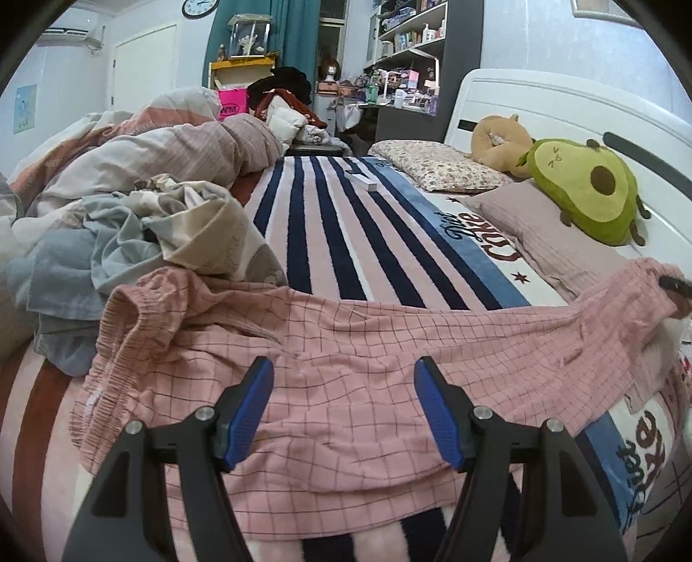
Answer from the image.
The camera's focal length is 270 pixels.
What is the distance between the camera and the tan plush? 0.782 m.
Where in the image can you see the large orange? No large orange in this image.
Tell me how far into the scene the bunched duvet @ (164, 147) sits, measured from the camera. 0.391 m.
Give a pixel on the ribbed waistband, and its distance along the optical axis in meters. (117, 320), 0.141 m
